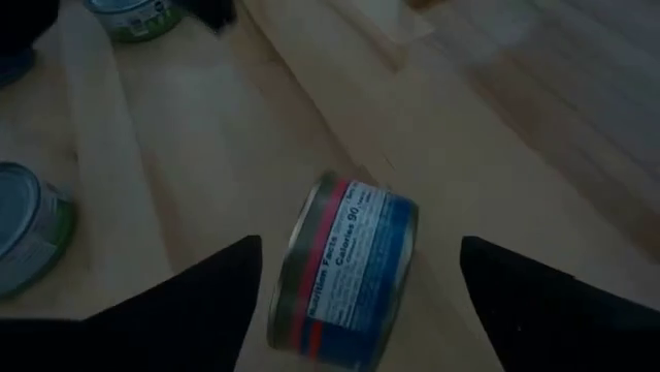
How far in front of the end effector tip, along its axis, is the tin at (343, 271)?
Approximately 6 millimeters.
